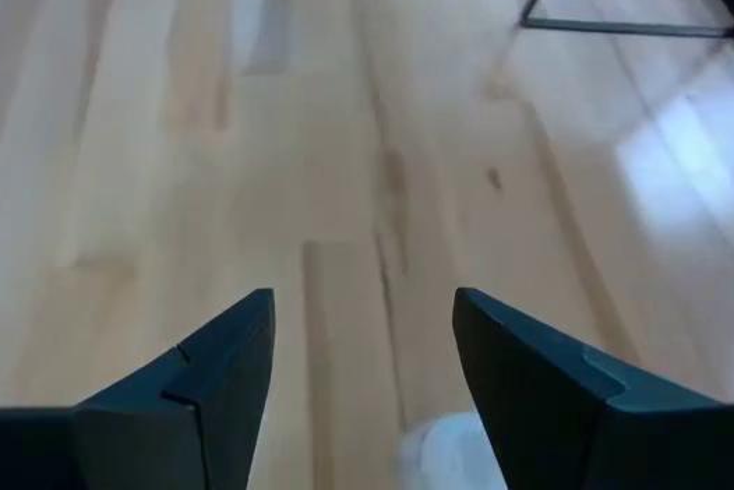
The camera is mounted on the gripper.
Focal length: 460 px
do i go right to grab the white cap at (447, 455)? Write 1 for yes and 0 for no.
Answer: 1
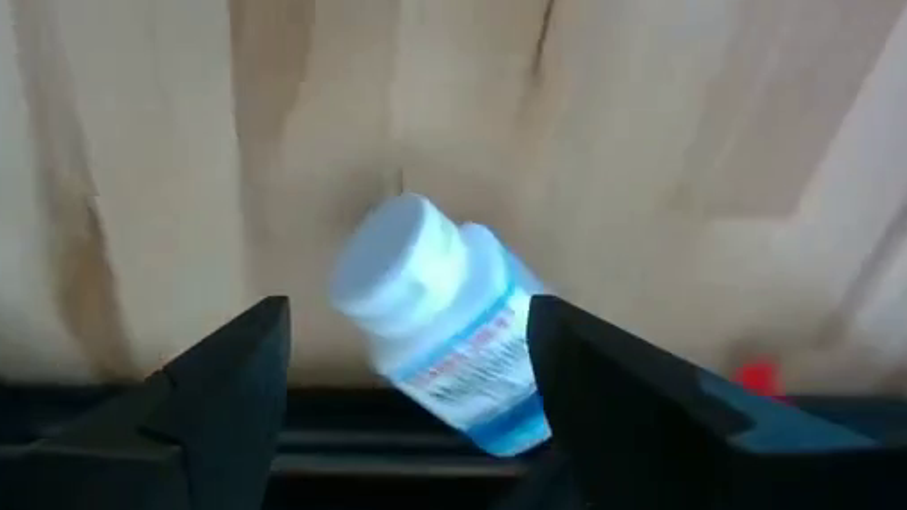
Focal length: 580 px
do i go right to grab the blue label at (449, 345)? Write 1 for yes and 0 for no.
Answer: 1
